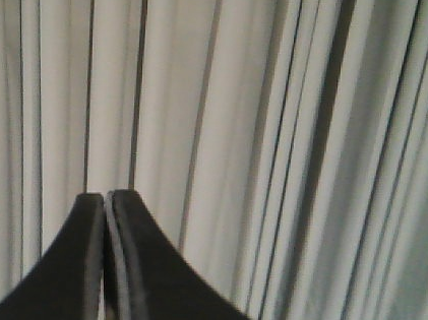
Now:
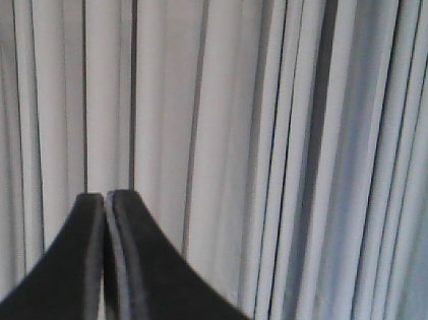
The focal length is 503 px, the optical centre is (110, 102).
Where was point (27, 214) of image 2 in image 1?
[27, 213]
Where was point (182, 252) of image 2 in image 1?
[180, 253]
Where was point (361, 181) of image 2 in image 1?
[360, 195]
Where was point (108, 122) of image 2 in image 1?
[111, 127]
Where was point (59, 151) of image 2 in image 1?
[61, 154]
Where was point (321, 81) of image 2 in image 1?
[327, 96]
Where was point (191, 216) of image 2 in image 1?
[189, 222]
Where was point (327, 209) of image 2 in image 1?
[325, 222]
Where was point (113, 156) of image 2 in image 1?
[114, 160]
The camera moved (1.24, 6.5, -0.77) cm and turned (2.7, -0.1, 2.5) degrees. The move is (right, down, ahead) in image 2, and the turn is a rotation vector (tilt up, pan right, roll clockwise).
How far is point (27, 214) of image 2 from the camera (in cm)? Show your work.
Match in image 1: (27, 213)
Lens distortion: small
Without the rotation = (27, 213) rotated by (-2.7, 0.1, -2.5) degrees = (32, 242)
Parallax in y = 242 - 214 = 28 px
Pixels from centre = 242 - 102 = 140 px
Depth = (focal length * move down - pixels from centre * move ahead) / parallax = (503 * 6.5 - 140 * (-0.77)) / 28 = (3269.5 - (-107.8)) / 28 = 3377.3 / 28 = 120.6 cm
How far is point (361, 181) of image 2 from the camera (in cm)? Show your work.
Match in image 1: (360, 195)
Lens distortion: small
Without the rotation = (360, 195) rotated by (-2.7, 0.1, -2.5) degrees = (368, 209)
Parallax in y = 209 - 181 = 28 px
Pixels from centre = 209 - 102 = 107 px
Depth = (focal length * move down - pixels from centre * move ahead) / parallax = (503 * 6.5 - 107 * (-0.77)) / 28 = (3269.5 - (-82.39)) / 28 = 3351.89 / 28 = 119.7 cm
